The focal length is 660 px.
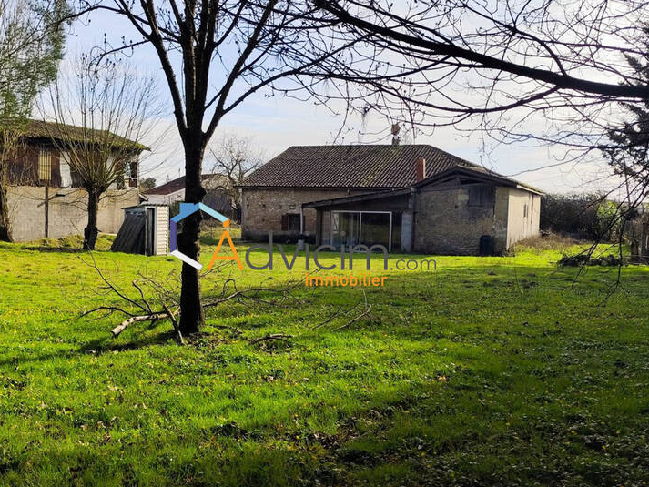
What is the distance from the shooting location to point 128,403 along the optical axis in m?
5.26

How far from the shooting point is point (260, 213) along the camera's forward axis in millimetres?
36244

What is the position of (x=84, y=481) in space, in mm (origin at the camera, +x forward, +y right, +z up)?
(3856, -1427, -1416)

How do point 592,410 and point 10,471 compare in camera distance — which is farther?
point 592,410

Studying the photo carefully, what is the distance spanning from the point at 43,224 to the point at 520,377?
86.7ft

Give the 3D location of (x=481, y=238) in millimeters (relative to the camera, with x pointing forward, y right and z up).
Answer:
(27064, 6410, 222)

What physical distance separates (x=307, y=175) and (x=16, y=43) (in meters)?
27.3

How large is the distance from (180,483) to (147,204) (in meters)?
20.8

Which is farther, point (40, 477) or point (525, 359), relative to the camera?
point (525, 359)

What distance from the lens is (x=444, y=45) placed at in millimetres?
3526

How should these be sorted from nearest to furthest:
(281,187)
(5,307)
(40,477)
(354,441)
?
(40,477) < (354,441) < (5,307) < (281,187)

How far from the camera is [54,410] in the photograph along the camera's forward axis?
5.07m

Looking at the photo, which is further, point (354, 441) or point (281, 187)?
point (281, 187)

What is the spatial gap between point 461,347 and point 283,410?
324 centimetres

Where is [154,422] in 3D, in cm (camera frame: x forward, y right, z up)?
(483, -126, -133)

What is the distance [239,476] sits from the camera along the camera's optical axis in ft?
13.0

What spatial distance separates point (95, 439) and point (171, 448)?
0.60 meters

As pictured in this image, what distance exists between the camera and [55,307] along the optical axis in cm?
993

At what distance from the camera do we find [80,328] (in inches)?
327

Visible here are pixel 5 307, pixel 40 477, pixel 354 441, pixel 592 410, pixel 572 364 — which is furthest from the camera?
pixel 5 307

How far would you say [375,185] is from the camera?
35.1 metres

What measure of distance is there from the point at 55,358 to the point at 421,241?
2300cm

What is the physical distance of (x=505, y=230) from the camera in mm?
27792
